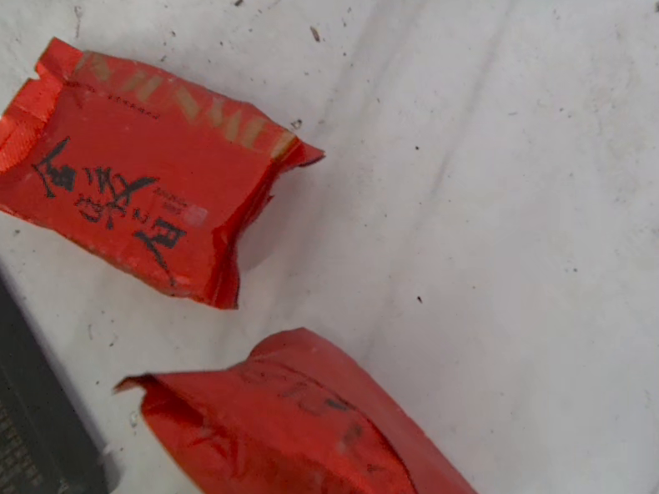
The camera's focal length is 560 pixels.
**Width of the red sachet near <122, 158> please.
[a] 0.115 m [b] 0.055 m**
b

